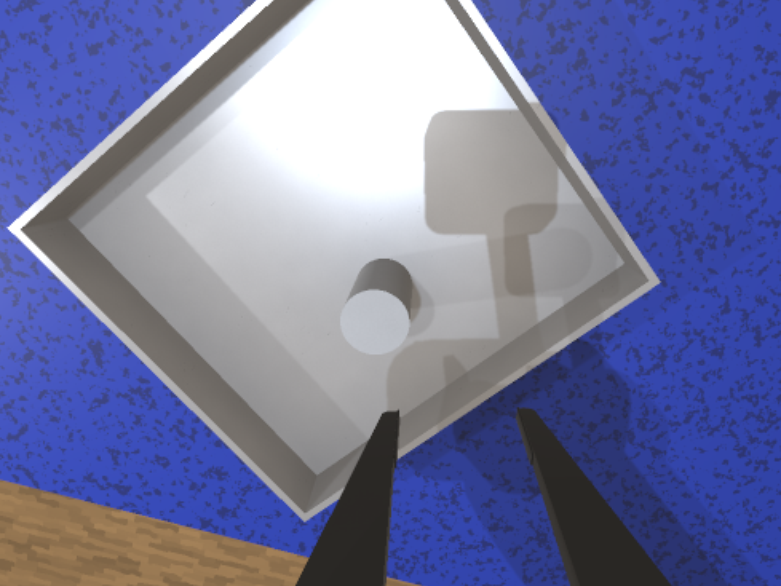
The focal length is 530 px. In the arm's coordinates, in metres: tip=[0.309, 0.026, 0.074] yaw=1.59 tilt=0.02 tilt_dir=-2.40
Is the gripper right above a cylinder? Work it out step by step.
Cylinder: at (377, 307)
Spot straight below the gripper: (446, 308)
Gap right in the image ≈ -0.029 m
Gap up in the image ≈ 0.019 m
Image right, in the arm's axes = (cos(yaw), sin(yaw)) = (cos(1.59), sin(1.59)) = (-0.019, 1.000)
Image up, in the arm's axes = (-sin(yaw), cos(yaw)) = (-1.000, -0.019)
Move = gap right × image right + gap up × image up = -0.029 × (-0.019, 1.000) + 0.019 × (-1.000, -0.019) = (-0.018, -0.029) m
Target = tip + move = (0.309, 0.026) + (-0.018, -0.029) = (0.291, -0.003) m
Distance to move = √((-0.018)² + (-0.029)²) = 0.034 m
Lined up (within 0.02 m)? 0.034 ≥ 0.02, so no
